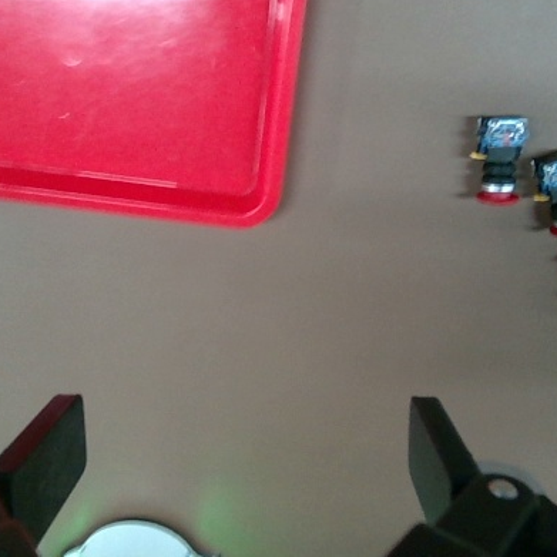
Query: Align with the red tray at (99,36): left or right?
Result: I'd say left.
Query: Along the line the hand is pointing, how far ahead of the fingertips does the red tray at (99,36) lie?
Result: Close to 33.2 cm.
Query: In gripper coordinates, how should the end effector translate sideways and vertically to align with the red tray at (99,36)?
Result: Move the gripper 15.0 cm left and 19.5 cm up.
